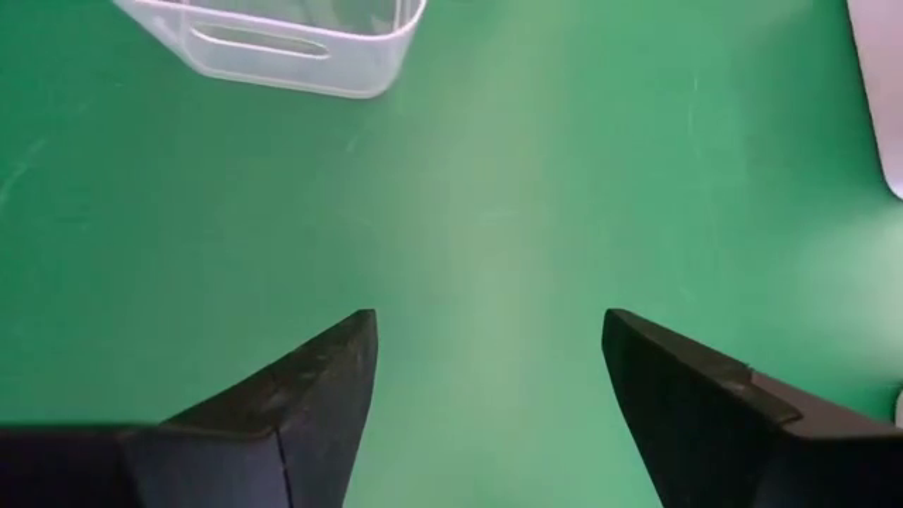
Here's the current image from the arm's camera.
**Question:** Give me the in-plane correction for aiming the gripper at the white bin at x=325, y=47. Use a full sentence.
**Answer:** Aligning the claw with the white bin in the gripper frame takes 0.066 m left and 0.071 m up.

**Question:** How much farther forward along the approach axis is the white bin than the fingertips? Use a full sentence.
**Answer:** Looking down the gripper's axis, the fingertips are behind the white bin by 0.127 m.

